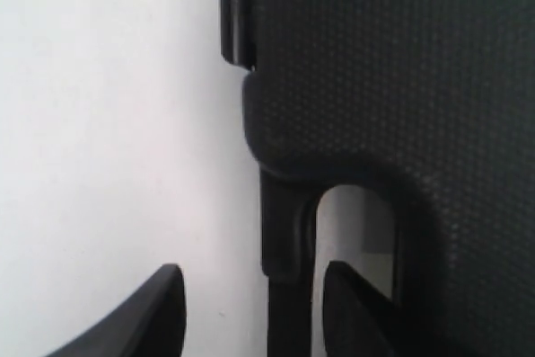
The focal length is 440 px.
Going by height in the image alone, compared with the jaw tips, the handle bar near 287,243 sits higher.
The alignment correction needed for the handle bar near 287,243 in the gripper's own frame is 0 inches right and 1 inch up.
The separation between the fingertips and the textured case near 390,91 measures 3 inches.
